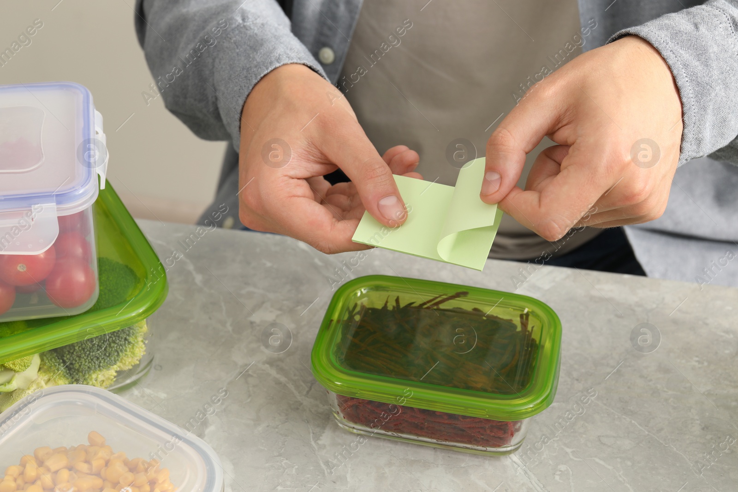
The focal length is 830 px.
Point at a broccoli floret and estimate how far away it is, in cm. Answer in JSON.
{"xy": [95, 358], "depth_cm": 49.6}
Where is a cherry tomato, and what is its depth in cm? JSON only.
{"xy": [70, 282], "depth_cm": 46.6}
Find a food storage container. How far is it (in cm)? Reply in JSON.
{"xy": [437, 361], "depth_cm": 47.5}
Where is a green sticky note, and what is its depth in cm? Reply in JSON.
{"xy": [439, 221], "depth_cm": 48.0}
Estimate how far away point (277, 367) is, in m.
0.542
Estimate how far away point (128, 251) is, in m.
0.525
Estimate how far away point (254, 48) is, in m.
0.569
